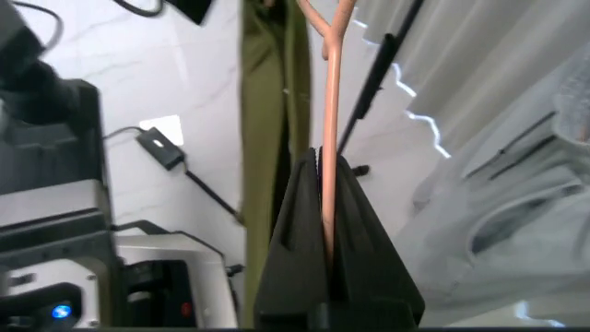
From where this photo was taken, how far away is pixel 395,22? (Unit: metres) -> 1.528 metres
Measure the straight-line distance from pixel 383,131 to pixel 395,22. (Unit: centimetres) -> 57.2 centimetres
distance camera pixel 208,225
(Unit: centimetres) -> 116.5 centimetres
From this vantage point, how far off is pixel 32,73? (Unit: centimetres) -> 43.5 centimetres
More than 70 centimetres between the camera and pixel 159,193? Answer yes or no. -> yes
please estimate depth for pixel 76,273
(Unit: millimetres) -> 415 millimetres
